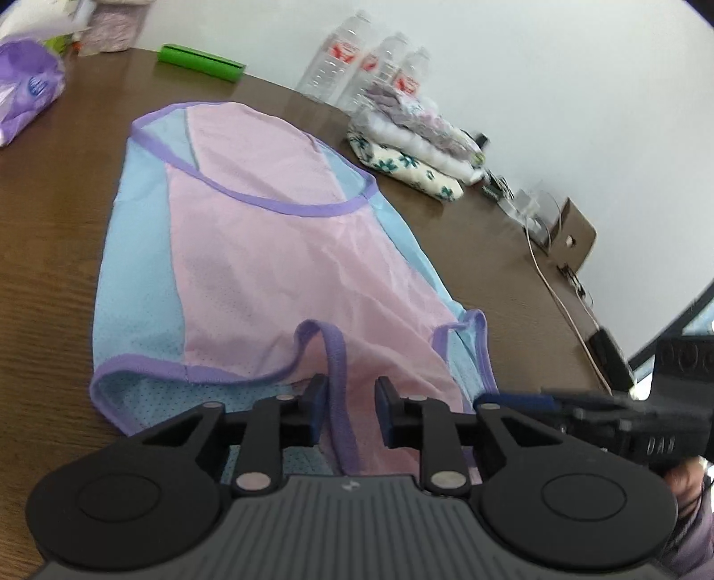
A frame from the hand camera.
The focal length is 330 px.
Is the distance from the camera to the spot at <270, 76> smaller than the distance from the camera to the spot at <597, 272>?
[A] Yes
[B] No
A
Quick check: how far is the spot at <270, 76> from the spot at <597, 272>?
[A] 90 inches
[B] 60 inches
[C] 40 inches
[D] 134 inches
B
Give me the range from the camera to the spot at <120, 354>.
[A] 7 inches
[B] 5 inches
B
